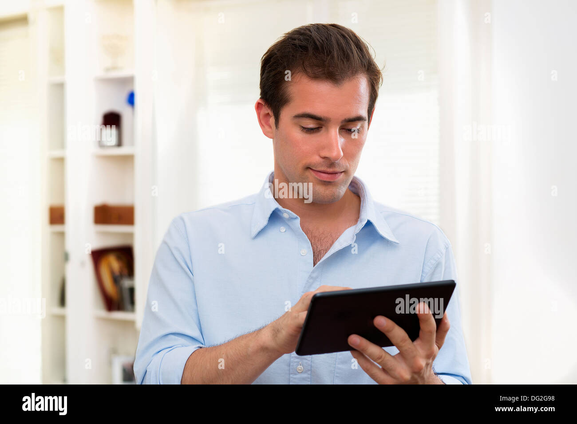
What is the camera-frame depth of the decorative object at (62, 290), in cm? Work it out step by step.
Edges: (62, 277), (62, 307)
True span across the view ≈ 17.7 cm
Apparent span = 307 − 277 = 30 px
Focal length ≈ 500 px
Depth = focal length × true span / apparent span = 500 × 17.7 / 30 = 295.0 cm
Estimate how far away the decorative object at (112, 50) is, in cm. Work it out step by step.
Edges: (114, 33), (114, 71)
True span across the view ≈ 21.5 cm
Apparent span = 71 − 33 = 38 px
Depth = focal length × true span / apparent span = 500 × 21.5 / 38 = 282.9 cm
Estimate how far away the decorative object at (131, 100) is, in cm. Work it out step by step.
Edges: (131, 89), (131, 108)
True span across the view ≈ 10.4 cm
Apparent span = 108 − 89 = 19 px
Depth = focal length × true span / apparent span = 500 × 10.4 / 19 = 273.7 cm
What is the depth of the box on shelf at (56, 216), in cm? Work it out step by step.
Edges: (56, 205), (56, 224)
True span across the view ≈ 11.2 cm
Apparent span = 224 − 205 = 19 px
Depth = focal length × true span / apparent span = 500 × 11.2 / 19 = 294.7 cm
